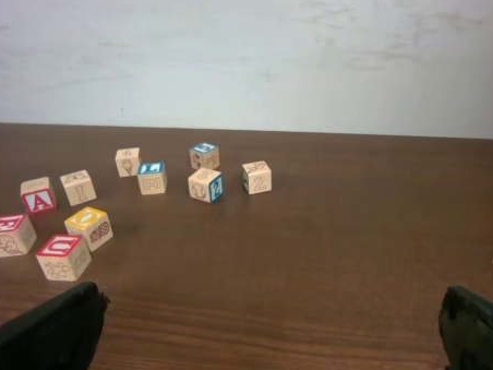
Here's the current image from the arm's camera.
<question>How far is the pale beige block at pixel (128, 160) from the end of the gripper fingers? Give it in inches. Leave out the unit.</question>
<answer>17.3</answer>
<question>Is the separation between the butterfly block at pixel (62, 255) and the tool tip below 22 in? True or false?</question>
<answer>True</answer>
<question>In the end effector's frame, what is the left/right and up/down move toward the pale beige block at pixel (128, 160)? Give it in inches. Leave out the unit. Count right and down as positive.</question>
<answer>-7.7, 4.6</answer>
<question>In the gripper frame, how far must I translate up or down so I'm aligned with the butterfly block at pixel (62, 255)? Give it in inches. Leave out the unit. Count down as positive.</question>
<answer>5.0</answer>
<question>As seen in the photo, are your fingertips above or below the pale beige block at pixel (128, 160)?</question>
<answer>Below</answer>
